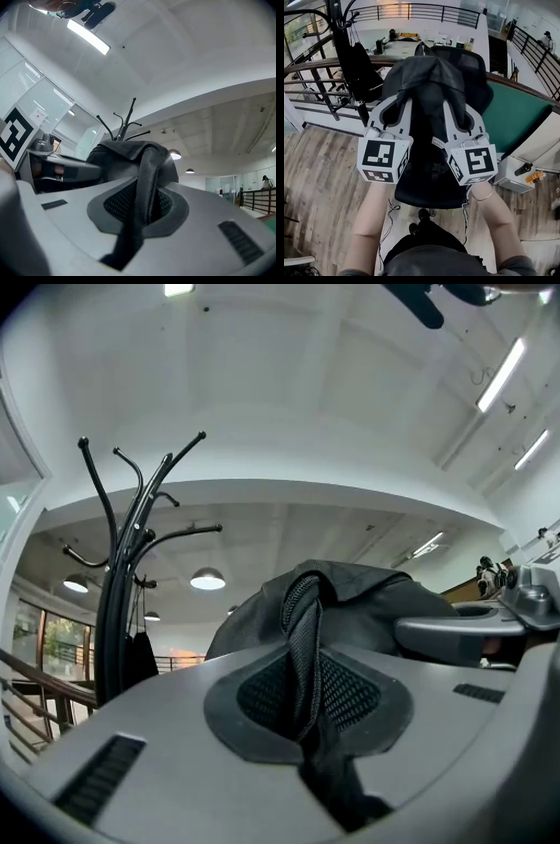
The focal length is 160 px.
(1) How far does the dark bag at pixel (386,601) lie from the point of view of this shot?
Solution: around 0.13 m
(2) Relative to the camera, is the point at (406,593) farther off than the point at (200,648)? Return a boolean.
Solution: false
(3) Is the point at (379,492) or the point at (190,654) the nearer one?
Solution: the point at (379,492)
